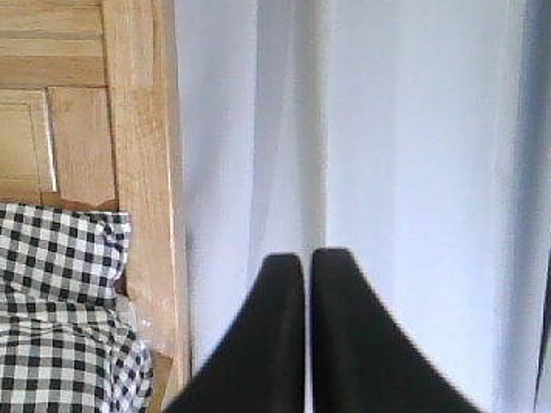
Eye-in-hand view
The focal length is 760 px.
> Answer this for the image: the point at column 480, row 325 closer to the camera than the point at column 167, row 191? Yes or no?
No.
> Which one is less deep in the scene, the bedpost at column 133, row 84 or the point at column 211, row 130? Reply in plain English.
It's the bedpost at column 133, row 84.
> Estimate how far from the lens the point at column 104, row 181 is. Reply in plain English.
About 85.8 cm from the camera.
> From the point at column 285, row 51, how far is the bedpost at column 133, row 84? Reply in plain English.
Somewhere around 20.0 cm.
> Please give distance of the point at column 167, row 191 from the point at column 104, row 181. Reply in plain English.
Somewhere around 7.3 cm.
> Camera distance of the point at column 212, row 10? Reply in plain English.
Estimated at 88.9 cm.
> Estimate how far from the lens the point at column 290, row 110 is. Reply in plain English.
About 91.3 cm from the camera.
